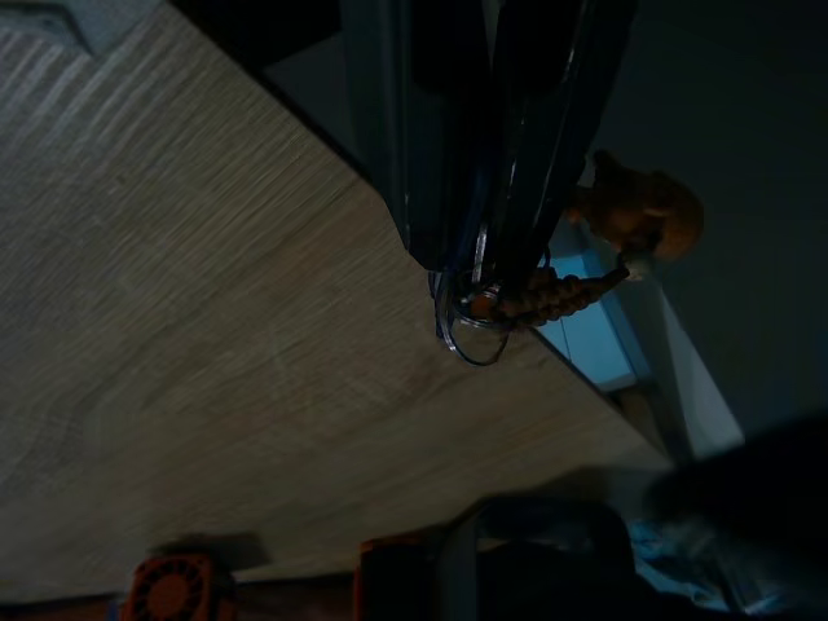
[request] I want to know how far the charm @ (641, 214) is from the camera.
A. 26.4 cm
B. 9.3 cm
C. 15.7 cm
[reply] B
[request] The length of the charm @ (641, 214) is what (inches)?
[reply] 0.9 in.
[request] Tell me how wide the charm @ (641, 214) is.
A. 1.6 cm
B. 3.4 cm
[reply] A
